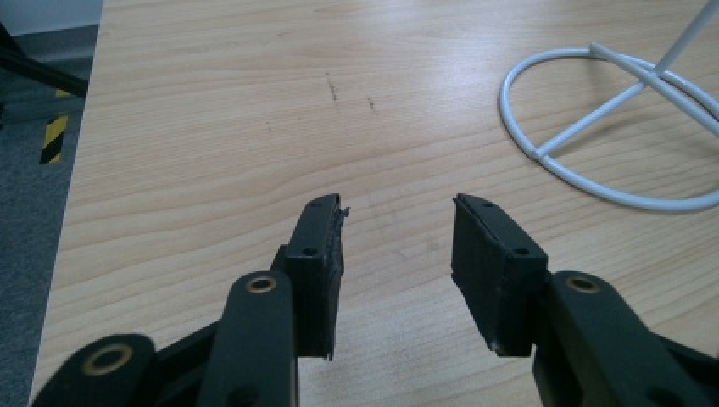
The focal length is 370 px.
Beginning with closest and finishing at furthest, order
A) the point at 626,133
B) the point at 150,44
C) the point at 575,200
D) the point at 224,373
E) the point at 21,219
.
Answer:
the point at 224,373, the point at 575,200, the point at 626,133, the point at 150,44, the point at 21,219

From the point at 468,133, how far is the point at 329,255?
0.155 metres

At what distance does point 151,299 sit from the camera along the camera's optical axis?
0.152 meters

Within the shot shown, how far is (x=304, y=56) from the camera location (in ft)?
0.820

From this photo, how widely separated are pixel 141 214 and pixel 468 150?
0.171m

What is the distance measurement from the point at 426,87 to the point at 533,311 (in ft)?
0.610

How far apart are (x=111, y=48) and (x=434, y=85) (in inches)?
8.84

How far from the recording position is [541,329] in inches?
2.86

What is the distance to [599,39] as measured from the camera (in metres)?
0.269

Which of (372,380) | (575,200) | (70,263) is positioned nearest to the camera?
(372,380)

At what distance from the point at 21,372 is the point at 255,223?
2.768 feet

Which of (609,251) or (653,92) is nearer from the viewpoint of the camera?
(609,251)

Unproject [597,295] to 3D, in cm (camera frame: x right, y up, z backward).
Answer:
(4.2, -1.6, -6.4)

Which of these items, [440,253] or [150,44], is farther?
[150,44]

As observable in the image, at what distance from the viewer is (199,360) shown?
6.6 centimetres

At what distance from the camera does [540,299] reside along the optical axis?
7.3 centimetres

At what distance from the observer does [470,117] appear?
0.218 meters

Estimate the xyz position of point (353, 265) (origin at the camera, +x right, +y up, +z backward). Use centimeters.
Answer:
(-0.2, -2.8, -16.2)

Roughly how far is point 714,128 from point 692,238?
0.067 metres

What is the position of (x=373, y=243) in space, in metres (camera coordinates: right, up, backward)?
(0.007, -0.019, -0.169)

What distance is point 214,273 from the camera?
0.159 m

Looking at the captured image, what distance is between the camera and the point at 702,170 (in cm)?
19.7
